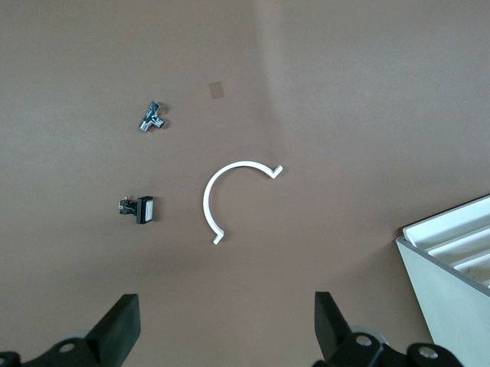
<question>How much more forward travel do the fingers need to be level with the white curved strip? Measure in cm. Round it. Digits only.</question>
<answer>42</answer>
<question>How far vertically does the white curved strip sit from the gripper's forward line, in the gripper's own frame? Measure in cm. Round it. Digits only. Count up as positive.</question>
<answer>7</answer>
